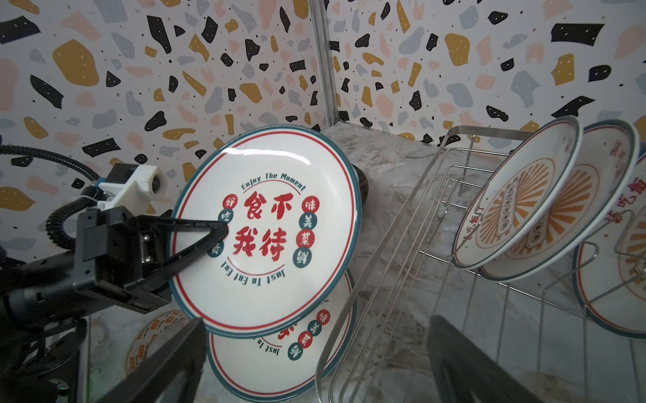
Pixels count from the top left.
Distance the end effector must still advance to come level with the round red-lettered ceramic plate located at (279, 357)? 99 millimeters.
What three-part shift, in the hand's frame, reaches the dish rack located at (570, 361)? Right by 251 millimeters, down by 146 millimeters and forward by 67 millimeters.
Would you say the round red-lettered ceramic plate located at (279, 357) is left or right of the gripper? Left.
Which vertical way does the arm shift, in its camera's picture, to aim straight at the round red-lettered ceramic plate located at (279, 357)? Down.
